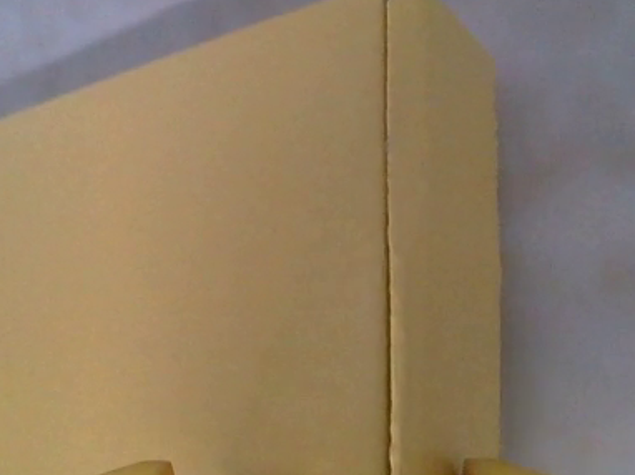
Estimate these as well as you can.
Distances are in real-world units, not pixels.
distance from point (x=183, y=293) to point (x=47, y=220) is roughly two inches
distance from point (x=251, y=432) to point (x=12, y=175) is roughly four inches
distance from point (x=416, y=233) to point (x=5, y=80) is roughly seven inches
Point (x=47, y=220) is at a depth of five inches.
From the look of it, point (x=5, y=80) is nine inches from the camera.
